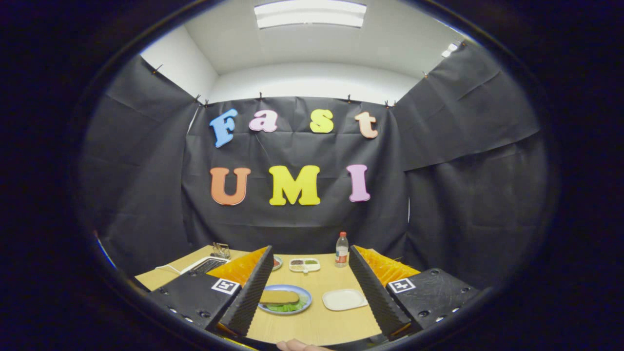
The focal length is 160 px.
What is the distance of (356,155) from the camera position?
1161 millimetres

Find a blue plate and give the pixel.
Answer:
(306, 303)

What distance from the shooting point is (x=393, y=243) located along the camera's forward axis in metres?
1.043

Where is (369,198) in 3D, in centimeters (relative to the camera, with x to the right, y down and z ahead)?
(39.5, 15.9, 111.4)

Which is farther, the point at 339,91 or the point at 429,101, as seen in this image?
the point at 339,91

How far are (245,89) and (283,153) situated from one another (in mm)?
948

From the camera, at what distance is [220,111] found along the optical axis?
1.062 m

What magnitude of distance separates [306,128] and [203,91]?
49.90 inches

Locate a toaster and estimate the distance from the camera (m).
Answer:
(221, 250), 0.625 m

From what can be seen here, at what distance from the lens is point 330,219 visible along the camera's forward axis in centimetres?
105.4

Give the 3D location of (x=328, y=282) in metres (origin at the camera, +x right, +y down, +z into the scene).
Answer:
(0.054, 0.515, 0.539)

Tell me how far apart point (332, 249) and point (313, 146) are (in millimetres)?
869

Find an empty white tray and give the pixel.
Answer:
(344, 300)

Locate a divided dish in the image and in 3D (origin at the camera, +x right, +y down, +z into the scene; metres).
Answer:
(305,264), at (-0.058, 0.513, 0.710)

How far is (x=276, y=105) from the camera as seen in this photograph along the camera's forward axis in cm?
115.0

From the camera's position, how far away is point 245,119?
3.568 ft

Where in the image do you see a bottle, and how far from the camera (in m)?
[341, 249], 0.689 m

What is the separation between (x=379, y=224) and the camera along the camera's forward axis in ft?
3.542

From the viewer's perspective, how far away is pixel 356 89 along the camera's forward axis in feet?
4.203

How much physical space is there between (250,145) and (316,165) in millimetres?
519

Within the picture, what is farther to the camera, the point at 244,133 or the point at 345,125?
the point at 345,125

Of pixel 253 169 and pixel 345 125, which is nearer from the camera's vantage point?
pixel 253 169
